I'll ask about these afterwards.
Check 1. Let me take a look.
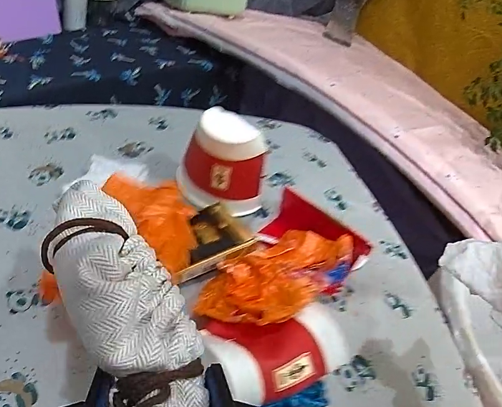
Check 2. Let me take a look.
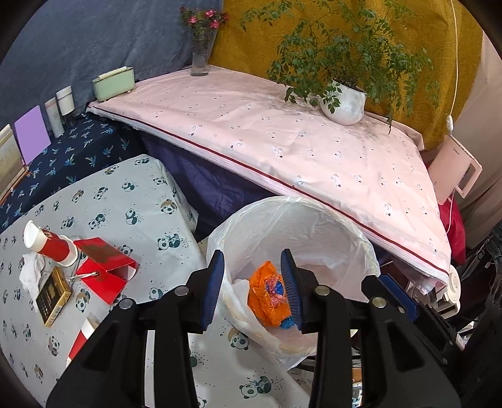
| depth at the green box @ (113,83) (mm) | 532 |
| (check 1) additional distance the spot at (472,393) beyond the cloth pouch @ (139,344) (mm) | 191 |
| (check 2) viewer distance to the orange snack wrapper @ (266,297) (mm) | 357 |
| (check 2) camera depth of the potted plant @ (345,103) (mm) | 501 |
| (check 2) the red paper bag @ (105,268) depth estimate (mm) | 169 |
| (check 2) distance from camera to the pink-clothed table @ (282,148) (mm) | 397 |
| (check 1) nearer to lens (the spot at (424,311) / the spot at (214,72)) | spot at (424,311) |
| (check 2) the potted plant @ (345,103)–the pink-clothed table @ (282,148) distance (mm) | 321 |
